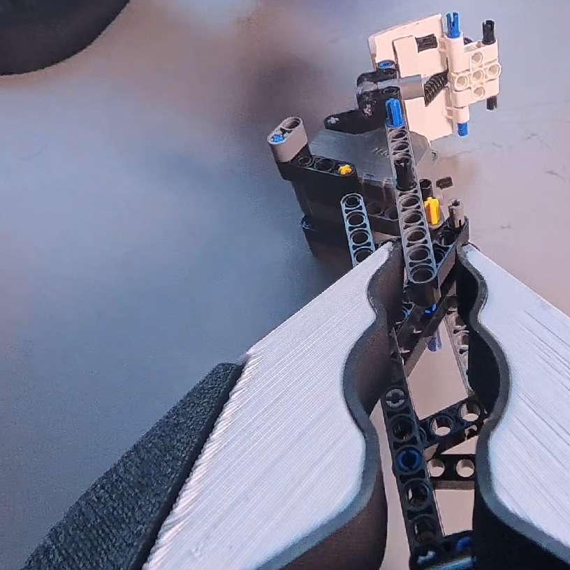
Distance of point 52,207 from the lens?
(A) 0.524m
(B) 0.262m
B
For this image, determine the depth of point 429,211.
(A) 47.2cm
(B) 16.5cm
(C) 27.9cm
B
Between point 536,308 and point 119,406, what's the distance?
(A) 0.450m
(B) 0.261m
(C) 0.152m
C
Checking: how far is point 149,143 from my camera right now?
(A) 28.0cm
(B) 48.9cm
A
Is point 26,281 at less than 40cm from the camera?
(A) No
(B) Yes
B
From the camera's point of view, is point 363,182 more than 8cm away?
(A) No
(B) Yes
B
